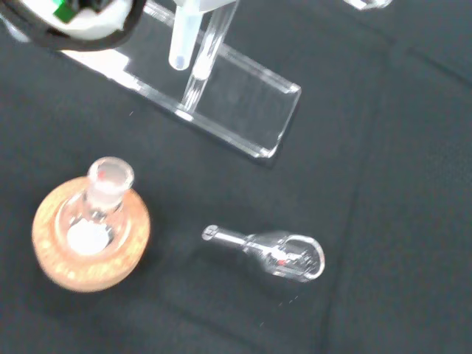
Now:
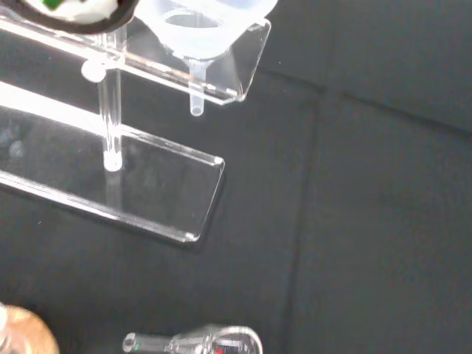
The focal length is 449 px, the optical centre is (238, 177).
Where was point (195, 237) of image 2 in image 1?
[269, 154]
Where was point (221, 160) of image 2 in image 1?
[298, 88]
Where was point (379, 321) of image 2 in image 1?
[424, 257]
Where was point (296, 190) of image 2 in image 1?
[361, 129]
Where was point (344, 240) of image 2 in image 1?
[399, 181]
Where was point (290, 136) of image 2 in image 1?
[360, 78]
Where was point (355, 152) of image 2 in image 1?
[416, 104]
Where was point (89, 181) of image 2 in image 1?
[176, 84]
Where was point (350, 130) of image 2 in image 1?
[414, 84]
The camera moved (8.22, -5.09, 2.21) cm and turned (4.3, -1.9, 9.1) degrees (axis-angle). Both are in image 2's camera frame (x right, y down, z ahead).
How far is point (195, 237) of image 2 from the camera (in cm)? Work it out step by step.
In image 1: (269, 154)
Lens distortion: small
Corrected for the turn = (269, 154) rotated by (-4.3, 1.9, -9.1) degrees = (283, 182)
Parallax in x = 283 - 195 = 88 px
Pixels from centre = 283 - 238 = 45 px
Depth = (focal length * move right - pixels from centre * move ahead) / parallax = (449 * 8.22 - 45 * 2.21) / 88 = (3690.78 - 99.45) / 88 = 3591.33 / 88 = 40.8 cm
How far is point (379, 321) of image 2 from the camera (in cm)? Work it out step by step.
In image 1: (424, 257)
Lens distortion: small
Corrected for the turn = (424, 257) rotated by (-4.3, 1.9, -9.1) degrees = (458, 261)
Parallax in x = 458 - 379 = 79 px
Pixels from centre = 458 - 238 = 220 px
Depth = (focal length * move right - pixels from centre * move ahead) / parallax = (449 * 8.22 - 220 * 2.21) / 79 = (3690.78 - 486.2) / 79 = 3204.58 / 79 = 40.6 cm
